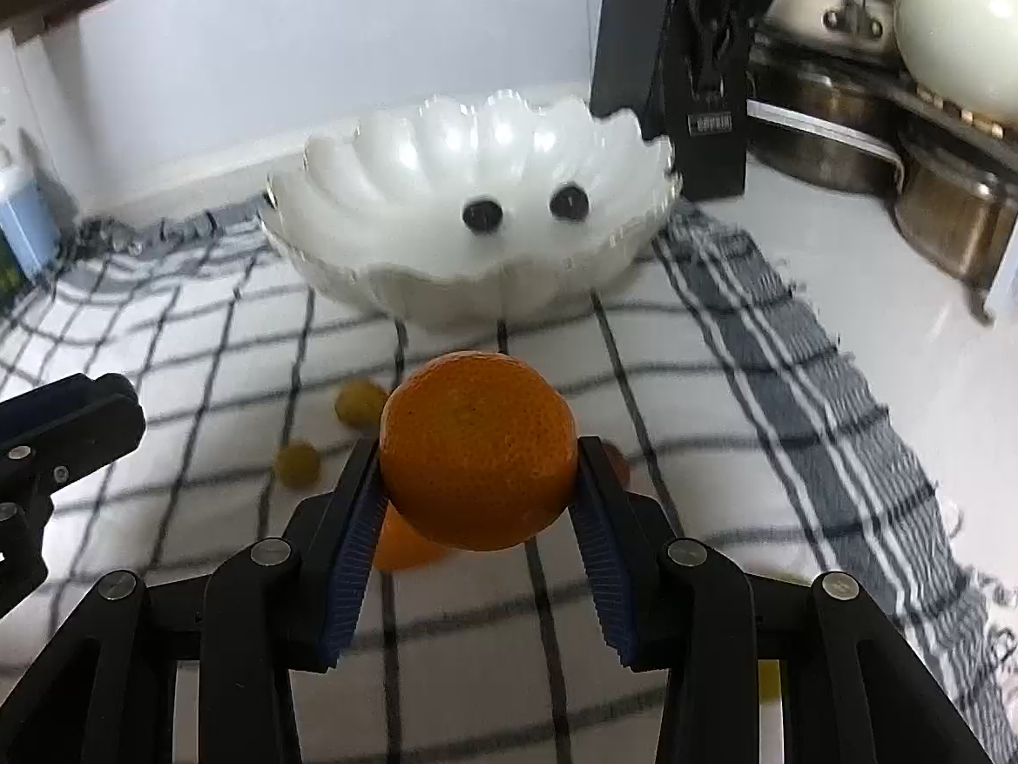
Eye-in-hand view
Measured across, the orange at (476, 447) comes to 41 millimetres.
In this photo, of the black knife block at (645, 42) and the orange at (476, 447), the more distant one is the black knife block.
